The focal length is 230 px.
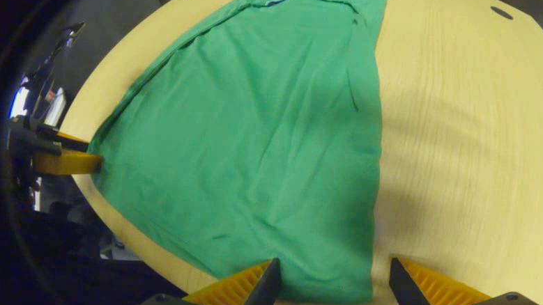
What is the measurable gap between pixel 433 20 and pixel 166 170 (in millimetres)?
368

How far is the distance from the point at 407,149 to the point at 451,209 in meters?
0.060

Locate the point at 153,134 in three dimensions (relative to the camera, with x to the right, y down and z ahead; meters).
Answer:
(-0.126, -0.024, 0.211)

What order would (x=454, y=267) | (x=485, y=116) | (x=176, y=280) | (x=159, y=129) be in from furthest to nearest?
1. (x=159, y=129)
2. (x=176, y=280)
3. (x=485, y=116)
4. (x=454, y=267)

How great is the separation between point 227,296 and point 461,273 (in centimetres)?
15.3

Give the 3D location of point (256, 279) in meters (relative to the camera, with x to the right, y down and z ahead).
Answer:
(-0.014, 0.085, 0.115)

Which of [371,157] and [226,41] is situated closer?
[371,157]

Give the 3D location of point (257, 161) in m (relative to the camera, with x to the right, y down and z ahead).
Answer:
(-0.010, 0.007, 0.165)

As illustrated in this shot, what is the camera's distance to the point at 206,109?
0.655 feet

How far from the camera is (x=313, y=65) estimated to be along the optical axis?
18.7 cm

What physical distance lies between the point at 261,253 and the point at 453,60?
0.889 ft

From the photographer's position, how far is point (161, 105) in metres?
0.223

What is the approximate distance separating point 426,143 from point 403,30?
0.550ft

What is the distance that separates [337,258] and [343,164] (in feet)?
0.235

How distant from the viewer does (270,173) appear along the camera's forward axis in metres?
0.158

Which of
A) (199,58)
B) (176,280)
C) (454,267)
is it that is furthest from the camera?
(199,58)

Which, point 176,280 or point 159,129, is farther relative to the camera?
point 159,129

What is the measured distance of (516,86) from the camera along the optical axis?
0.119m

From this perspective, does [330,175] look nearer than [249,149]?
Yes

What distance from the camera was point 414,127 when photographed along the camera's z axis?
0.463 ft

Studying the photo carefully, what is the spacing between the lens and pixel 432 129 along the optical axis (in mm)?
136

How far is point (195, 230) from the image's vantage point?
0.162m

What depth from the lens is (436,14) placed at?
0.630ft
